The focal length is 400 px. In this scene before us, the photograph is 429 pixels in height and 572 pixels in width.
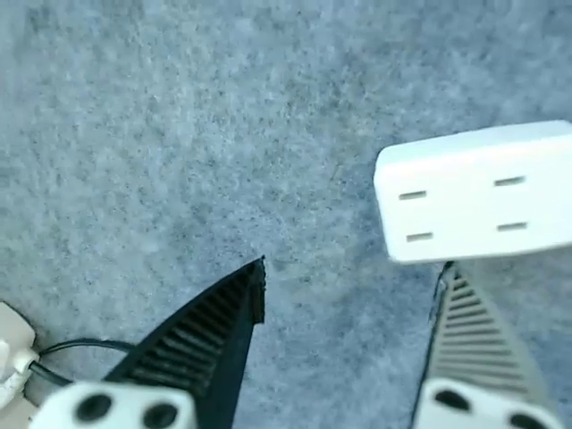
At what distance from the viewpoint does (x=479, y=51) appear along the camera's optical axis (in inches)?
4.24

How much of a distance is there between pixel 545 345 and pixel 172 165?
14.3cm

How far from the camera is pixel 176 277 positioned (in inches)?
6.80

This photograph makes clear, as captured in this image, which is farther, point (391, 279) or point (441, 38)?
point (391, 279)

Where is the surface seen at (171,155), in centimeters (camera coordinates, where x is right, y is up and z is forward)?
(-4.2, 2.2, 14.9)

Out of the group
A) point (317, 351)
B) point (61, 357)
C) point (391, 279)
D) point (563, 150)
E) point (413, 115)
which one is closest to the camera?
point (563, 150)

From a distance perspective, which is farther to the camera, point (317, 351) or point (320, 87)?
point (317, 351)

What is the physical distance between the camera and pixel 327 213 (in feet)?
0.458

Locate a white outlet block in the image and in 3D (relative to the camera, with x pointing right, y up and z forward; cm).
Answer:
(475, 191), at (4.9, 0.6, 10.5)

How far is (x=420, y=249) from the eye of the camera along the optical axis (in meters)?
0.116

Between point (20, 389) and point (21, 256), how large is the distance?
8.4 centimetres

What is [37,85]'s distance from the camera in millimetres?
156

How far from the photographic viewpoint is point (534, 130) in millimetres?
105

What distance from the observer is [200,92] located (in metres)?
0.136

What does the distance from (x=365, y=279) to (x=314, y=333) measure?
3.4 centimetres

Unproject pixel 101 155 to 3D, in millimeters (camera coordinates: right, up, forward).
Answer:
(-72, 24, 160)

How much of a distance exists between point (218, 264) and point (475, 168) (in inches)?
3.98

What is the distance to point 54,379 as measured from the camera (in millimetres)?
217
